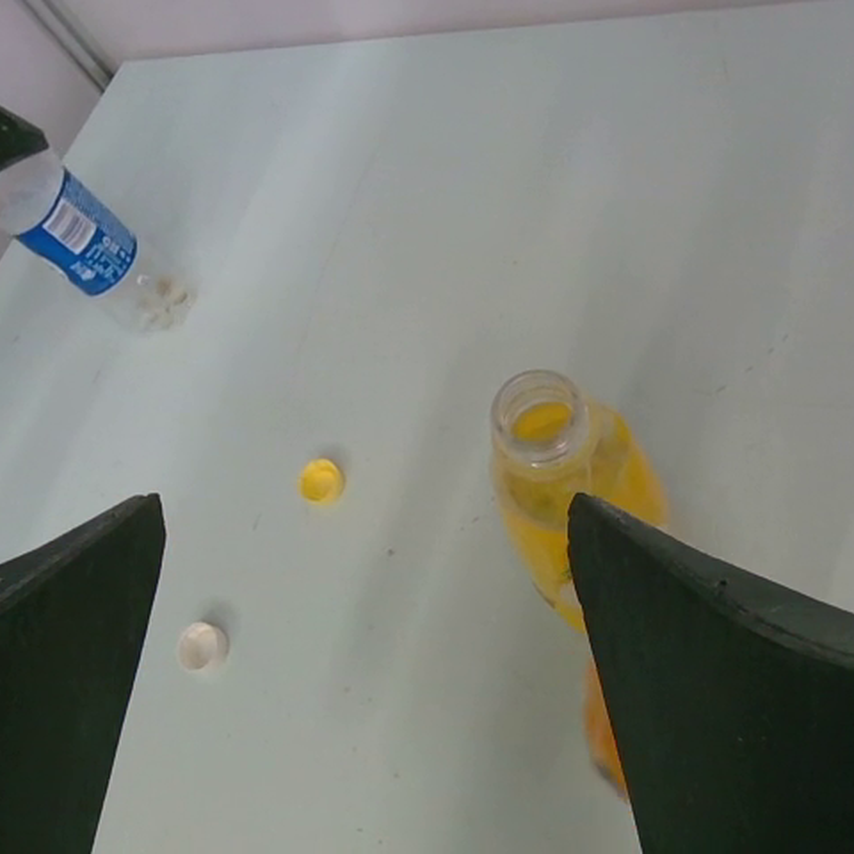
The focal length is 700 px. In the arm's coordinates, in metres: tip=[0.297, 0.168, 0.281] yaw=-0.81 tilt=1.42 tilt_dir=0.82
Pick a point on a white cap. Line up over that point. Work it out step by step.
White cap: at (205, 644)
Where the gripper would land: (575, 695)
Error right in the image ≈ -0.230 m
Error up in the image ≈ 0.047 m
Image right, in the arm's axes = (cos(yaw), sin(yaw)) = (cos(-0.81), sin(-0.81)) = (0.689, -0.724)
Image up, in the arm's axes = (-sin(yaw), cos(yaw)) = (0.724, 0.689)
Move = error right * image right + error up * image up = -0.230 * (0.689, -0.724) + 0.047 * (0.724, 0.689) = (-0.124, 0.199) m
Goal = tip + move = (0.297, 0.168) + (-0.124, 0.199) = (0.173, 0.367) m
Distance to move = sqrt((-0.124)^2 + 0.199^2) = 0.234 m
Already lined up (within 0.02 m)? 0.234 >= 0.02, so no
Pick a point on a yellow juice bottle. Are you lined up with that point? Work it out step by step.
Yellow juice bottle: at (561, 445)
Where the gripper would land: (575, 695)
Error right in the image ≈ 0.037 m (measured in the arm's xy plane; from this camera angle, the point appears left of the landing spot)
Error up in the image ≈ 0.033 m
Image right, in the arm's axes = (cos(yaw), sin(yaw)) = (cos(-0.81), sin(-0.81)) = (0.689, -0.724)
Image up, in the arm's axes = (-sin(yaw), cos(yaw)) = (0.724, 0.689)
Move = error right * image right + error up * image up = 0.037 * (0.689, -0.724) + 0.033 * (0.724, 0.689) = (0.049, -0.004) m
Goal = tip + move = (0.297, 0.168) + (0.049, -0.004) = (0.346, 0.164) m
Distance to move = sqrt(0.049^2 + (-0.004)^2) = 0.049 m
Lined up (within 0.02 m)? 0.049 >= 0.02, so no
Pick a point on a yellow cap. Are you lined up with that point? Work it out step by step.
Yellow cap: at (322, 481)
Where the gripper would land: (575, 695)
Error right in the image ≈ -0.144 m
Error up in the image ≈ 0.145 m
Image right, in the arm's axes = (cos(yaw), sin(yaw)) = (cos(-0.81), sin(-0.81)) = (0.689, -0.724)
Image up, in the arm's axes = (-sin(yaw), cos(yaw)) = (0.724, 0.689)
Move = error right * image right + error up * image up = -0.144 * (0.689, -0.724) + 0.145 * (0.724, 0.689) = (0.006, 0.204) m
Goal = tip + move = (0.297, 0.168) + (0.006, 0.204) = (0.303, 0.372) m
Distance to move = sqrt(0.006^2 + 0.204^2) = 0.204 m
Lined up (within 0.02 m)? 0.204 >= 0.02, so no
